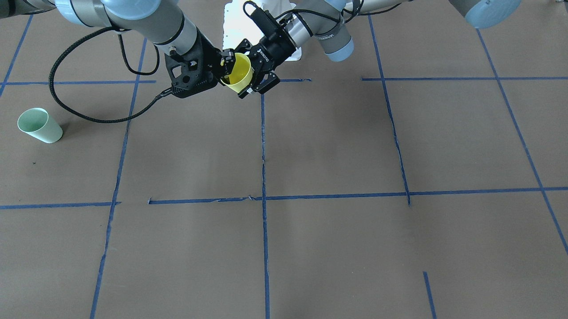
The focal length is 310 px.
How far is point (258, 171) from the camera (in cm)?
86.8
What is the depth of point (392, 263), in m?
0.779
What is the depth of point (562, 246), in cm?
81.2
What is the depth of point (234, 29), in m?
1.055
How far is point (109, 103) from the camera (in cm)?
93.4
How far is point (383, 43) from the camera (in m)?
1.080
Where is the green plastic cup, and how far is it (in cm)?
(37, 121), 85.0 cm
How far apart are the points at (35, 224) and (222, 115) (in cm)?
56.0
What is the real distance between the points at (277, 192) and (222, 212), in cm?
15.5
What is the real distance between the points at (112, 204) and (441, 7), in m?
1.331
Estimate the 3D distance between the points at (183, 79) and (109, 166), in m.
0.461
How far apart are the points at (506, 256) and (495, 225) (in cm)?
8.2
